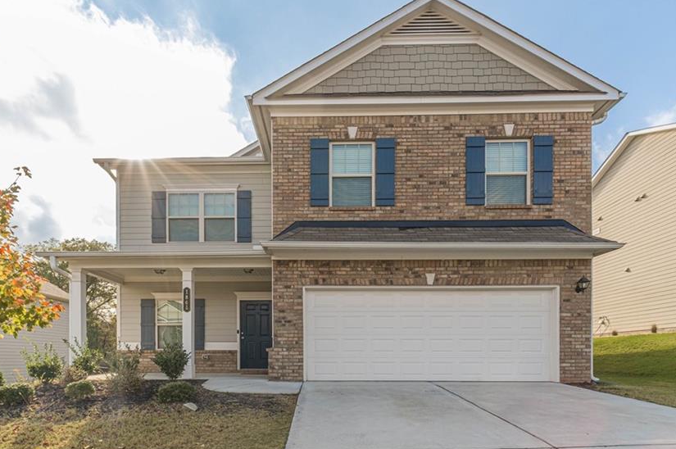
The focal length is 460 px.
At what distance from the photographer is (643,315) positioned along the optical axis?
60.9ft

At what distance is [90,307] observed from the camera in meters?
30.4

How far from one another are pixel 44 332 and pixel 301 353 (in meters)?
14.4

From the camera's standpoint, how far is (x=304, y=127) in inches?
412

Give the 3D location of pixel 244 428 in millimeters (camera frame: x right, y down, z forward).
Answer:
(-1223, 2661, 5991)

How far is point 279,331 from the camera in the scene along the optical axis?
9735mm

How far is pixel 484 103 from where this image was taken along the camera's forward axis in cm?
1038

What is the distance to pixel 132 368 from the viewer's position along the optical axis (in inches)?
294

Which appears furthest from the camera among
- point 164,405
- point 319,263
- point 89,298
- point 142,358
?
point 89,298

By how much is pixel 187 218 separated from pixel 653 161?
57.4ft

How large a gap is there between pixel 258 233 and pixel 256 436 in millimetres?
7289

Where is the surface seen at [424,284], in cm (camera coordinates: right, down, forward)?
(182, 127, 983)

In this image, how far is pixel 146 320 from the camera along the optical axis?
1233cm

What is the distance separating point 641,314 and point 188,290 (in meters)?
17.5

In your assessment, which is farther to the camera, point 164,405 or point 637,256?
point 637,256

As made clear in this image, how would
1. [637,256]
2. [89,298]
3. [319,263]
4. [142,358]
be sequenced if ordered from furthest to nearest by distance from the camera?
[89,298]
[637,256]
[142,358]
[319,263]

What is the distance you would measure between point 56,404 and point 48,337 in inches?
555

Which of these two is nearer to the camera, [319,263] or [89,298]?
[319,263]

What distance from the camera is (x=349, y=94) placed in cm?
1044

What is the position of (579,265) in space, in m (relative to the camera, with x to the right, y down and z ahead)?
(5.08, 0.85, 9.96)

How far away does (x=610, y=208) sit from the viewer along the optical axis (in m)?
20.9

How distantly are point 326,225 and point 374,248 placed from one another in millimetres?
1352

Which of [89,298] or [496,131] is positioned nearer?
[496,131]
